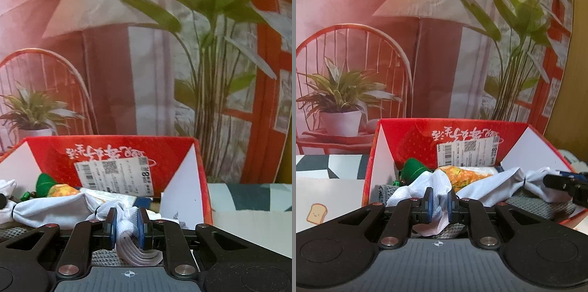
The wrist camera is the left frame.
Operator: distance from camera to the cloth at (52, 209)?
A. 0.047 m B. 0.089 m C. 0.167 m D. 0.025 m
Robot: C
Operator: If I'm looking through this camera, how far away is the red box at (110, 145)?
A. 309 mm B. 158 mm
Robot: A
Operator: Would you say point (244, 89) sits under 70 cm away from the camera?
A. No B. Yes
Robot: B
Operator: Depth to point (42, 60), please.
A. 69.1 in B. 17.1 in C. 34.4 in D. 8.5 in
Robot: B
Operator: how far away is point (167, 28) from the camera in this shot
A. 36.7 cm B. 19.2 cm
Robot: A
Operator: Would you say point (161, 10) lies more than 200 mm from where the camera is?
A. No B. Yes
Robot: B
